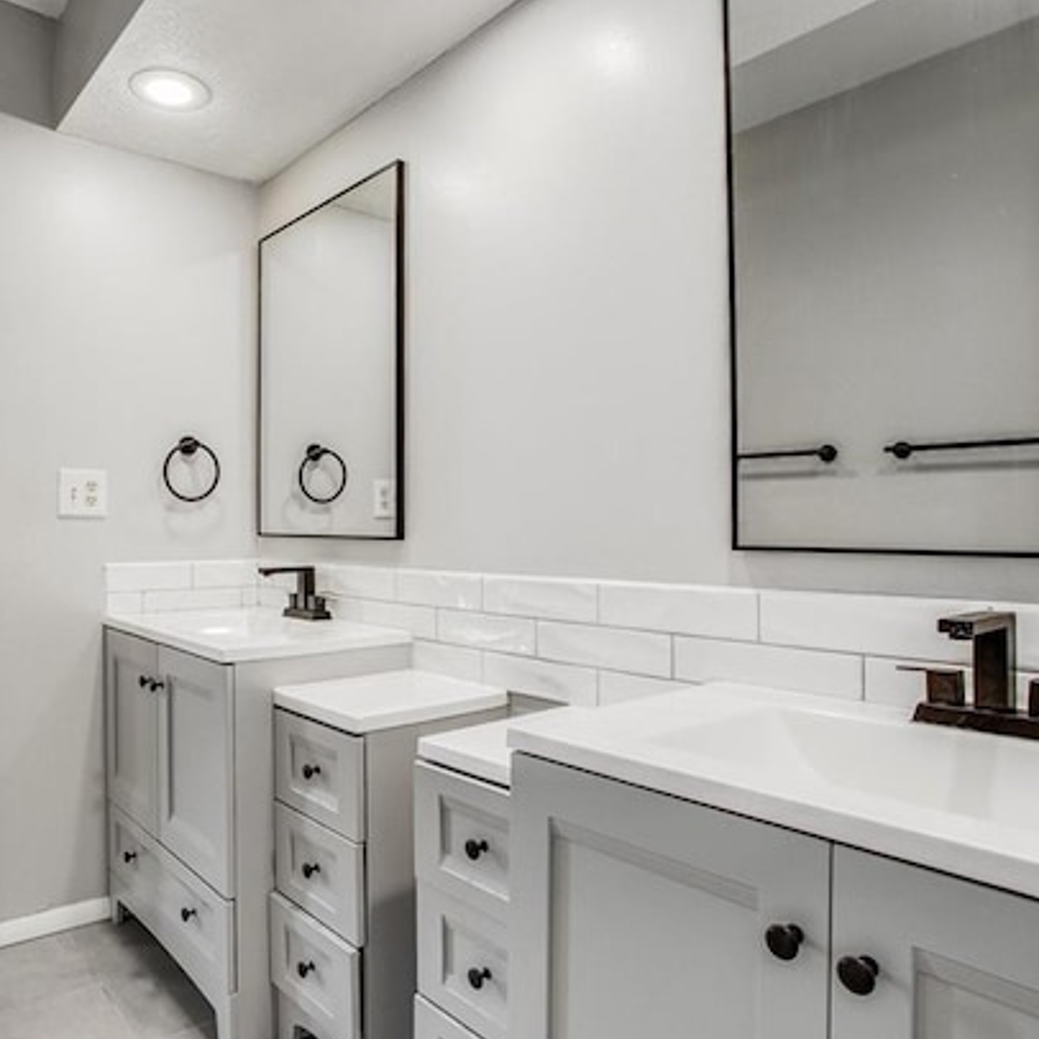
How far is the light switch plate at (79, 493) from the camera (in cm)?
225.4
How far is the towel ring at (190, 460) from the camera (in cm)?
242.9
